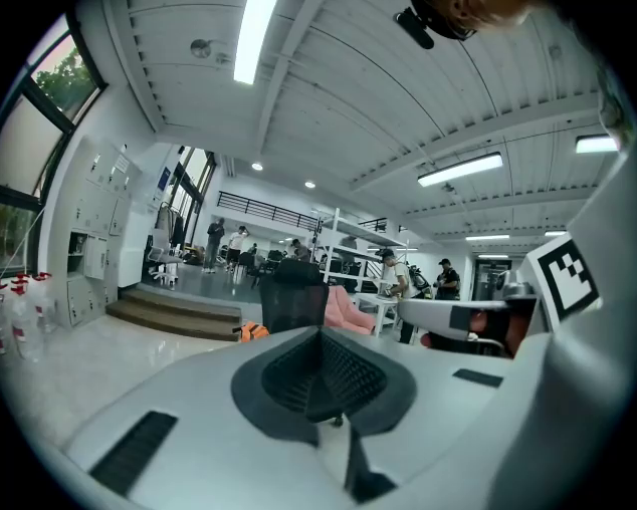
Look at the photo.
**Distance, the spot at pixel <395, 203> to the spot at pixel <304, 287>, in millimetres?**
Around 3334 millimetres.

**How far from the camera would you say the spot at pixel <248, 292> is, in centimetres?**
It's about 286.9 centimetres away.

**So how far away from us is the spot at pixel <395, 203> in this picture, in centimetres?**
It's 334.3 centimetres away.

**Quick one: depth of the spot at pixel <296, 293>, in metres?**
It's roughly 1.068 metres from the lens.

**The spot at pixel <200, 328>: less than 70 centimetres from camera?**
nope

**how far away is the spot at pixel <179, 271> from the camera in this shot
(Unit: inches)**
Roughly 114.9 inches.

